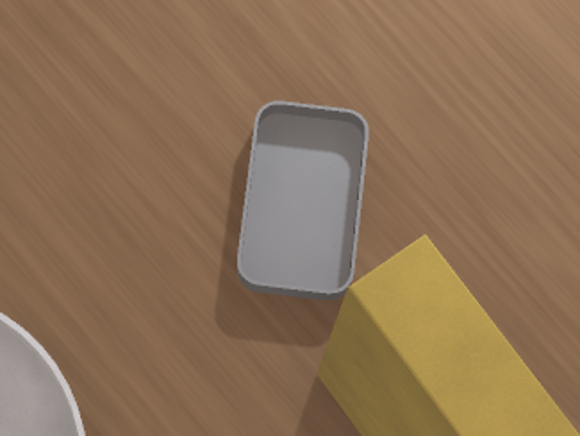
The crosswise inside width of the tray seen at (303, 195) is 5.3 centimeters.
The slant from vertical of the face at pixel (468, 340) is 90°.
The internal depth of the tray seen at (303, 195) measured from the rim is 1.1 centimeters.
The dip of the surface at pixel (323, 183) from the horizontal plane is 0°.
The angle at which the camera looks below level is 71°.
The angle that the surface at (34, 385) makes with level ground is 48°.
